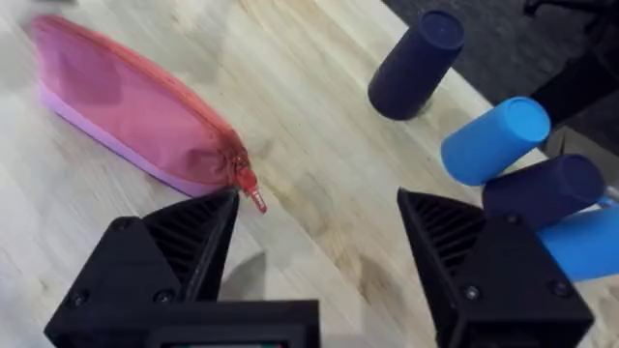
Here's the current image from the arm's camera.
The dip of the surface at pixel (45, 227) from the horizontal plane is 0°.
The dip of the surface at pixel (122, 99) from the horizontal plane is 41°.
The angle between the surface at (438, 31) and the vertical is 88°.
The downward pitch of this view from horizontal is 68°.
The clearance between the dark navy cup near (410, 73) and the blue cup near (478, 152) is 5 cm.
